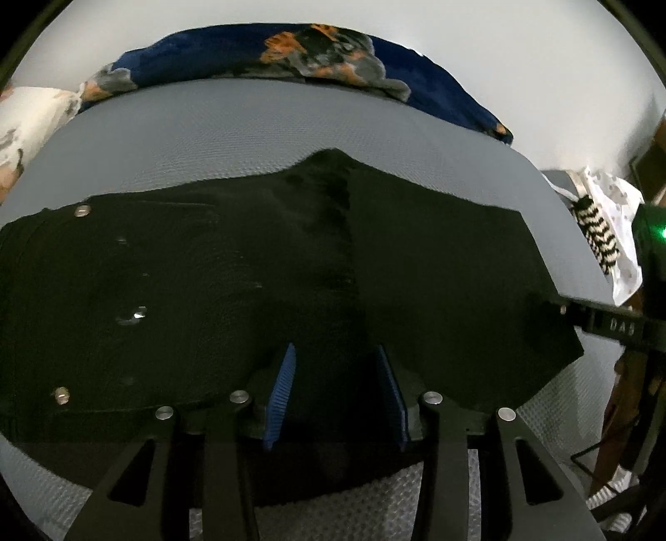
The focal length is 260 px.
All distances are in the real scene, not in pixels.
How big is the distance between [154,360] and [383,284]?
5.37 inches

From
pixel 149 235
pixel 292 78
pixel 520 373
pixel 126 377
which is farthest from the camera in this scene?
pixel 292 78

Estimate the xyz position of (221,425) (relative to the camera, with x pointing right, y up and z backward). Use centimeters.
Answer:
(-3.3, -4.2, -6.2)

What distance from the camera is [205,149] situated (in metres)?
0.202

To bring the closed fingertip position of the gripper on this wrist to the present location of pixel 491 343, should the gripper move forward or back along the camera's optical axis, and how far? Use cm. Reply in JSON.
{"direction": "forward", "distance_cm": 2.9}

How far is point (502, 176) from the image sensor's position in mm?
355

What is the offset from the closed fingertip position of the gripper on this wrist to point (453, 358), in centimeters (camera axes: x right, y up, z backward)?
(7.7, -1.5, -1.6)

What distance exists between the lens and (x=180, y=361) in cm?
10.2

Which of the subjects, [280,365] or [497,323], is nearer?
[280,365]

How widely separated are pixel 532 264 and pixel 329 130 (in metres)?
0.279

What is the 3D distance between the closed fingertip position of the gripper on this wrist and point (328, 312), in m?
0.019

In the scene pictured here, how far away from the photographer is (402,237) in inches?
7.24

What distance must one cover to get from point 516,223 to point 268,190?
278mm

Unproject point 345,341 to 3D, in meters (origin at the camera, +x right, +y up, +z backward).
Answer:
(0.006, -0.031, -0.132)

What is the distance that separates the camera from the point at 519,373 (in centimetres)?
15.4

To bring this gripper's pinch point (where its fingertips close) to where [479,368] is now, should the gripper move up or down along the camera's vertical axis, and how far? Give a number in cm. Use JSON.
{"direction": "down", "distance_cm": 2.5}

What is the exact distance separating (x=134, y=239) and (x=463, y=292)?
0.724ft

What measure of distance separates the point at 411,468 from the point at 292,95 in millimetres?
445

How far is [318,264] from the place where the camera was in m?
0.150

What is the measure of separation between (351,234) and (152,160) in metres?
0.205

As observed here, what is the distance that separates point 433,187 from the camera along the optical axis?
0.836 ft

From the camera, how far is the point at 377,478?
0.102 meters

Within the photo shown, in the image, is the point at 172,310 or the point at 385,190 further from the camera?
the point at 385,190

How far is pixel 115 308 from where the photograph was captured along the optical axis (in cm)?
9.7

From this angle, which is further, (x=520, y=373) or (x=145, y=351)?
(x=520, y=373)

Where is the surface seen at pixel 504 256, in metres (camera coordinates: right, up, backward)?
(0.167, 0.025, -0.211)

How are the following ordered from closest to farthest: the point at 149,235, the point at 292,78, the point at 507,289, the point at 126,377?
the point at 126,377 → the point at 149,235 → the point at 507,289 → the point at 292,78
